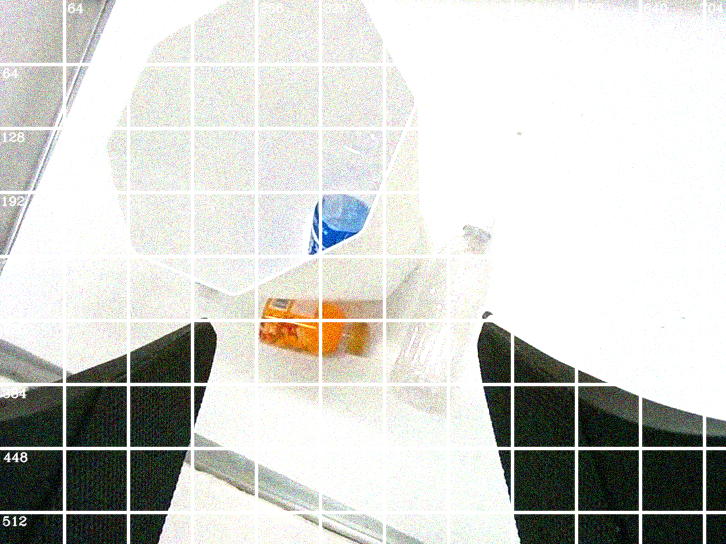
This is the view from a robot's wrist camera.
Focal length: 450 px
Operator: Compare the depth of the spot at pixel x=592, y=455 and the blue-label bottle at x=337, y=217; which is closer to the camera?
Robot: spot at pixel x=592, y=455
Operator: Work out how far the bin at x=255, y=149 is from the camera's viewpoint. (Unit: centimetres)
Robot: 42.7
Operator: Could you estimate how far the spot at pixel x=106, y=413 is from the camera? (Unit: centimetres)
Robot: 8.9
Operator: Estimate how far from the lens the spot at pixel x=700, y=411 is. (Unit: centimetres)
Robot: 43.4
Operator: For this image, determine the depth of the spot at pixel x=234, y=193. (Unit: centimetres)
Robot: 42.9
